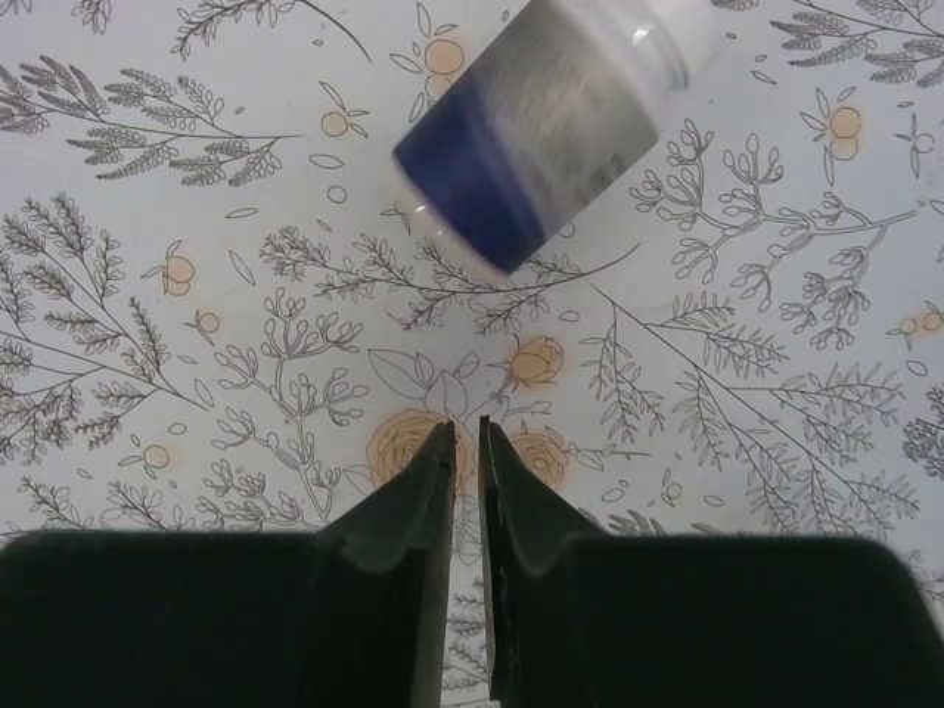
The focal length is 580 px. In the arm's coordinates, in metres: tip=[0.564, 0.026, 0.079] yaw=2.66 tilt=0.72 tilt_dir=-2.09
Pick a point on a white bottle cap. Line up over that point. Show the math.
White bottle cap: at (686, 21)
Where the gripper would land: (463, 387)
Error right in the image: about 0.074 m
Error up in the image: about 0.124 m
Image right, in the arm's axes = (cos(yaw), sin(yaw)) = (cos(2.66), sin(2.66)) = (-0.886, 0.463)
Image up, in the arm's axes = (-sin(yaw), cos(yaw)) = (-0.463, -0.886)
Move = error right * image right + error up * image up = 0.074 * (-0.886, 0.463) + 0.124 * (-0.463, -0.886) = (-0.123, -0.076) m
Goal = tip + move = (0.564, 0.026) + (-0.123, -0.076) = (0.441, -0.050) m
Distance to move = sqrt((-0.123)^2 + (-0.076)^2) = 0.145 m
Already lined up (within 0.02 m)? 0.145 >= 0.02, so no
